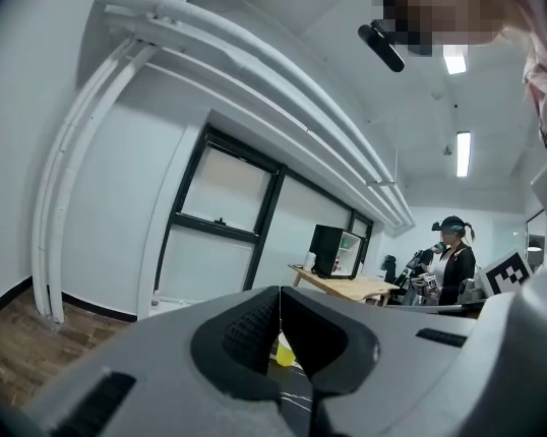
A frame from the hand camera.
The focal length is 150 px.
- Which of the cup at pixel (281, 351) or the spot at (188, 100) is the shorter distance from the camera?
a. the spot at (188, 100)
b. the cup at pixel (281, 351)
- b
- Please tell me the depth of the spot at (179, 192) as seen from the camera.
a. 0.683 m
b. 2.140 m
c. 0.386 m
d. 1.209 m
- d
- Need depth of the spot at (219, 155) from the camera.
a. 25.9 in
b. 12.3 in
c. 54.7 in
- c
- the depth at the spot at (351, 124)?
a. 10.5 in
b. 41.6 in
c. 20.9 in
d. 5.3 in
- b
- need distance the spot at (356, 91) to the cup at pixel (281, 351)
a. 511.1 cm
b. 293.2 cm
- b
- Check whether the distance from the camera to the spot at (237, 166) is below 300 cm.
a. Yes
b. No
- a
